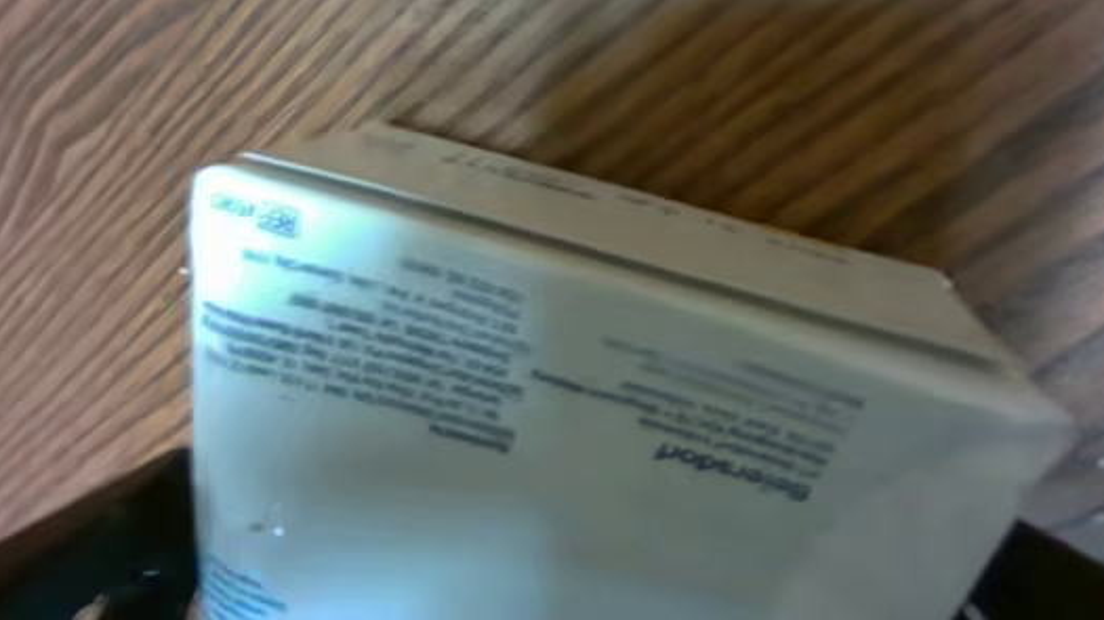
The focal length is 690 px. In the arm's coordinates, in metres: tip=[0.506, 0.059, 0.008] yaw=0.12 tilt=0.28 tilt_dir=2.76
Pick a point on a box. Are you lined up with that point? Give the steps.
Box: at (579, 400)
Going straight down, the gripper lands at: (546, 432)
Offset right in the picture ≈ 0.012 m
Offset up in the picture ≈ 0.030 m
Picture right, in the arm's axes = (cos(yaw), sin(yaw)) = (cos(0.12), sin(0.12)) = (0.993, 0.120)
Picture up, in the arm's axes = (-sin(yaw), cos(yaw)) = (-0.120, 0.993)
Move = offset right * picture right + offset up * picture up = 0.012 * (0.993, 0.120) + 0.030 * (-0.120, 0.993) = (0.008, 0.031) m
Goal = tip + move = (0.506, 0.059) + (0.008, 0.031) = (0.514, 0.090) m
Length of the move = sqrt(0.008^2 + 0.031^2) = 0.032 m
Lined up (within 0.02 m)? 0.032 >= 0.02, so no
